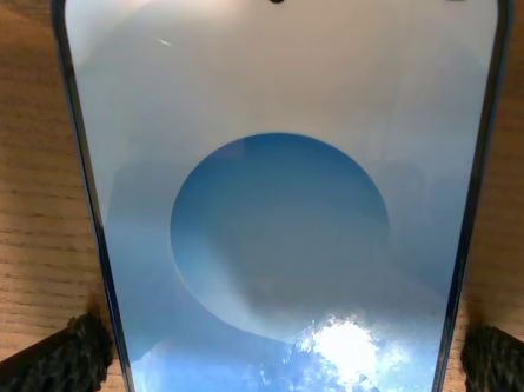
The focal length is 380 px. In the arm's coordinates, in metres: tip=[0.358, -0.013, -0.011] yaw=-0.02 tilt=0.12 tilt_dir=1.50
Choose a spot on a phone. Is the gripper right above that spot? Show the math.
Phone: pixel (284, 224)
Spot straight below the gripper: (283, 347)
Offset right in the image ≈ 0.000 m
Offset up in the image ≈ 0.036 m
Image right, in the arm's axes = (cos(yaw), sin(yaw)) = (cos(-0.02), sin(-0.02)) = (1.000, -0.020)
Image up, in the arm's axes = (-sin(yaw), cos(yaw)) = (0.020, 1.000)
Move = offset right · image right + offset up · image up = 0.000 · (1.000, -0.020) + 0.036 · (0.020, 1.000) = (0.001, 0.036) m
Target = tip + move = (0.358, -0.013) + (0.001, 0.036) = (0.359, 0.023) m
Length of the move = √(0.001² + 0.036²) = 0.036 m
Lined up (within 0.02 m)? 0.036 ≥ 0.02, so no
